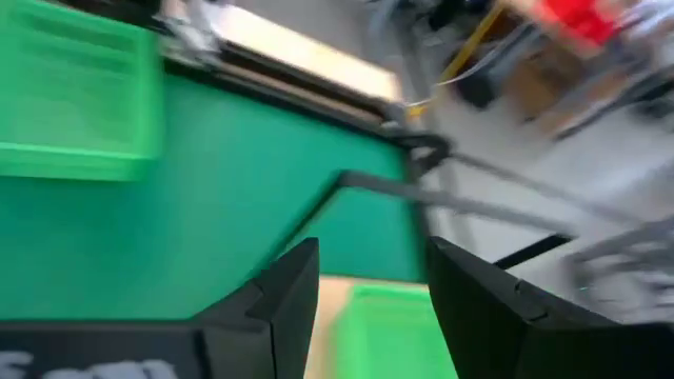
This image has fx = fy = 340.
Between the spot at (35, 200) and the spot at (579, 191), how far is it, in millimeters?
About 3624mm

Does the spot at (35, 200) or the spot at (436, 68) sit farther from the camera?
The spot at (436, 68)

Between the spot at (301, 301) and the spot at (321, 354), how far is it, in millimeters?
About 188mm

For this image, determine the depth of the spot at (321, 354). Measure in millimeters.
About 243mm

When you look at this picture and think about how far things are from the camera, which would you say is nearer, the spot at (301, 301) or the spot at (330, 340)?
The spot at (301, 301)

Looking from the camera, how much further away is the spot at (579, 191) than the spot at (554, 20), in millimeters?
About 796mm

